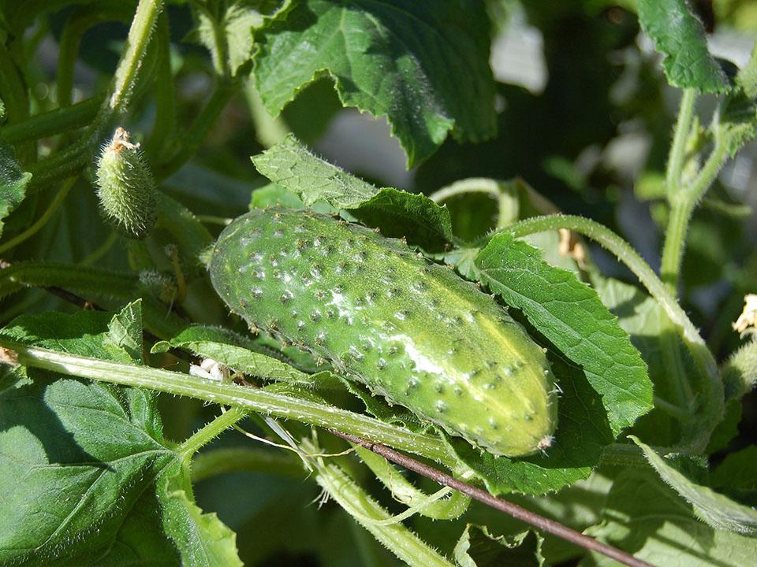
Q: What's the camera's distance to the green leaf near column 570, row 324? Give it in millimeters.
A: Depth: 315 millimeters.
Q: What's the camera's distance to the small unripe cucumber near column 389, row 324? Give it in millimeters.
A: Depth: 303 millimeters.
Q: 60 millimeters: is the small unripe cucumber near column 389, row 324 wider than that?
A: No
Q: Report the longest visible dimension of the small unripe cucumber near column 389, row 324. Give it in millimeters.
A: It's 97 millimeters long.
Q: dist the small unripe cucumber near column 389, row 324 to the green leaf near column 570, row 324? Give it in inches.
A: About 1.9 inches, straight-line.
